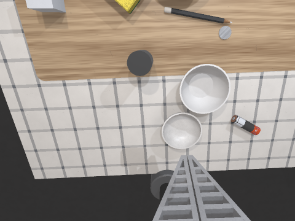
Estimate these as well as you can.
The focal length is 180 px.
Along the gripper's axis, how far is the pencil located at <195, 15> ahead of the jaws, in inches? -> 11.0
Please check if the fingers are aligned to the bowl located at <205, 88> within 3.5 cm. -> no
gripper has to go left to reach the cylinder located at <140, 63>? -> yes
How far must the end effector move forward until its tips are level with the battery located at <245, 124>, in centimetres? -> 26.6
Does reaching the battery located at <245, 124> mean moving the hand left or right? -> right
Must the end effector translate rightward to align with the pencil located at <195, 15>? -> yes
